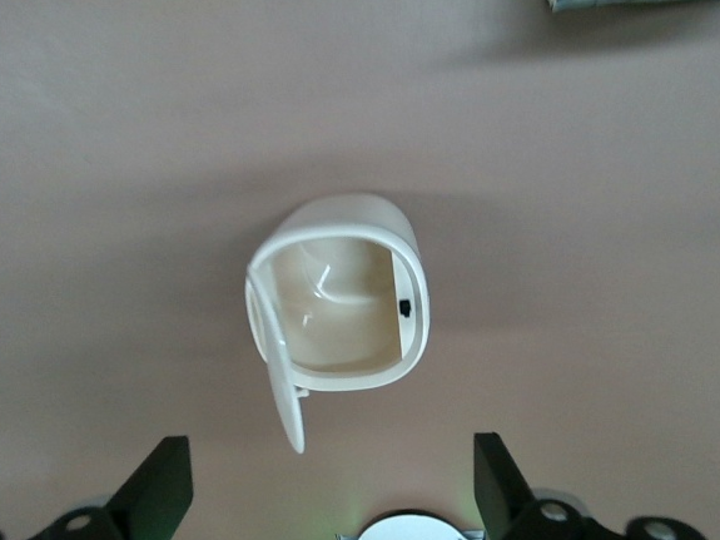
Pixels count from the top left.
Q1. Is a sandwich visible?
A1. No

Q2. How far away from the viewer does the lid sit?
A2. 33.0 centimetres

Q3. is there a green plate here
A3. No

